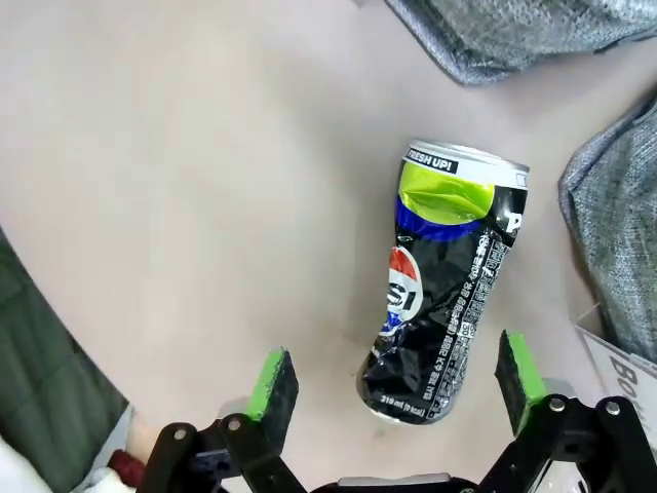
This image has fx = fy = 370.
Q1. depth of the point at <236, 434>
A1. 8.9 centimetres

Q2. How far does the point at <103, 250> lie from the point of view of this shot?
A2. 21.8 centimetres

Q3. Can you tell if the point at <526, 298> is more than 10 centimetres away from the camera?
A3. yes

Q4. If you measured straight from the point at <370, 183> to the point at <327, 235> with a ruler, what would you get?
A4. 3.6 centimetres

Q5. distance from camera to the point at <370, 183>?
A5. 18.5 centimetres

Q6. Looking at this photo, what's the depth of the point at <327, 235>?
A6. 19.7 centimetres

